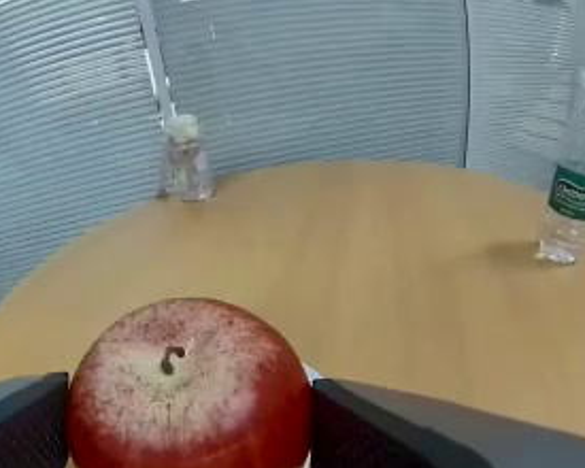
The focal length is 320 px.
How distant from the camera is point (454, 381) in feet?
0.88

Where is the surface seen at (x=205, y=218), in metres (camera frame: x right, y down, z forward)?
(-0.161, -0.030, 0.588)

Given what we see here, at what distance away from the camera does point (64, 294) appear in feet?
1.25

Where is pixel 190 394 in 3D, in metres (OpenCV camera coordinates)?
(-0.022, 0.038, 0.067)

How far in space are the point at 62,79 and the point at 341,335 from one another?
86.3 centimetres

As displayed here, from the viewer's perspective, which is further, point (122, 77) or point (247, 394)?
point (122, 77)

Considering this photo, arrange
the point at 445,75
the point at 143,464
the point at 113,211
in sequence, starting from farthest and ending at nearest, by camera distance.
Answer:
the point at 445,75 > the point at 113,211 > the point at 143,464

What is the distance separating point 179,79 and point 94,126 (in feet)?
0.88

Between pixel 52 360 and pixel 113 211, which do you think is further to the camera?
pixel 113 211

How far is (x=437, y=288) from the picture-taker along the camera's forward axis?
0.38 meters

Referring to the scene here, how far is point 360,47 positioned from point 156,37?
0.59 metres

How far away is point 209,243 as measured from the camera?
0.50 metres

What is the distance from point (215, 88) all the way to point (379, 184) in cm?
49.2

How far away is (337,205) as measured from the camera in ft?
1.95

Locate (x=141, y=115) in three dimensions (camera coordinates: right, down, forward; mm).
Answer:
(-391, -323, 760)

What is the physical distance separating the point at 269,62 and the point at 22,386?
0.92 metres

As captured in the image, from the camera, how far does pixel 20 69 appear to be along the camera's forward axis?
0.57m

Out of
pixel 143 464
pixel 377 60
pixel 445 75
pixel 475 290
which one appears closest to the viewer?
pixel 143 464

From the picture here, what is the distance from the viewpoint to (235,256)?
46.1 centimetres

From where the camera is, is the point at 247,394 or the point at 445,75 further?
the point at 445,75

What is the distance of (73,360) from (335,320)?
0.28 meters

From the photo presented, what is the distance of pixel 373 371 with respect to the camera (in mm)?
285

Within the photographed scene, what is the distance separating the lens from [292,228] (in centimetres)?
52.7
